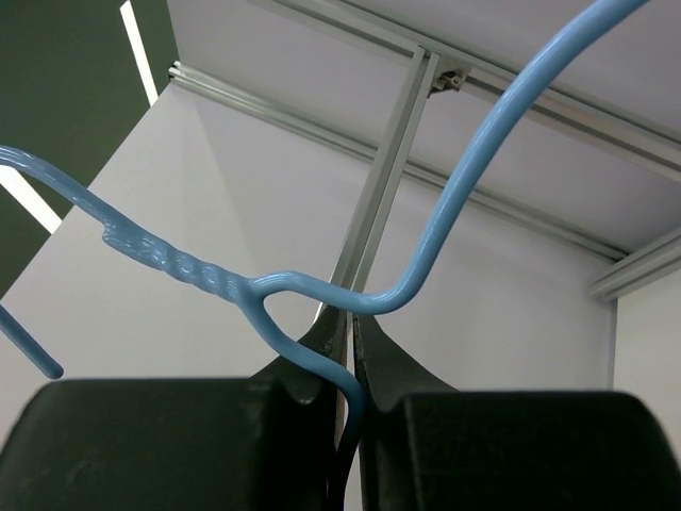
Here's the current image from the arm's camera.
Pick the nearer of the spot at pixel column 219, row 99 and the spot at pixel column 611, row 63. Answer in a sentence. The spot at pixel column 611, row 63 is in front.
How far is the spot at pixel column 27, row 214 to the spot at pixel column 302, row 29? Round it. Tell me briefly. Just about 203 cm.
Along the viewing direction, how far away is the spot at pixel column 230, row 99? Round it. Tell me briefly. About 80 cm.
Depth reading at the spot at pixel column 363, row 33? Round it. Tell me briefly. Somewhere near 51 cm.
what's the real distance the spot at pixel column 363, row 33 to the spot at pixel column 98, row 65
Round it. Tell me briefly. Close to 229 cm.
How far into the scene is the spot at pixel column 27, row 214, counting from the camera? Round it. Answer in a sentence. The spot at pixel column 27, row 214 sits about 200 cm away.
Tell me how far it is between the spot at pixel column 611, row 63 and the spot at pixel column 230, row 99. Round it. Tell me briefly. Best guess: 63 cm.
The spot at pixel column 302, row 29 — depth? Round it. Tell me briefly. 63 cm from the camera.
